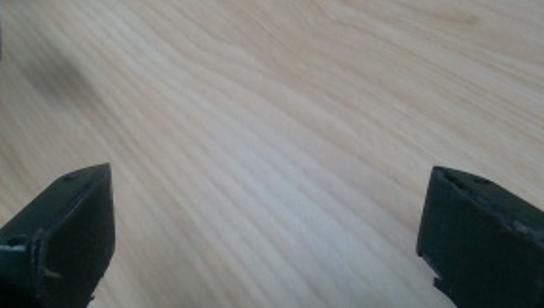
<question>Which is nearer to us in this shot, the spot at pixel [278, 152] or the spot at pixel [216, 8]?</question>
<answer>Should be the spot at pixel [278, 152].</answer>
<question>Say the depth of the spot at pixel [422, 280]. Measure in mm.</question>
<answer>I'd say 125 mm.</answer>
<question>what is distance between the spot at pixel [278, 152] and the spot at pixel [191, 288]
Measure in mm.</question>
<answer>Straight line: 60 mm.</answer>
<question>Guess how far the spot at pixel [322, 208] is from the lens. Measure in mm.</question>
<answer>Close to 140 mm.</answer>
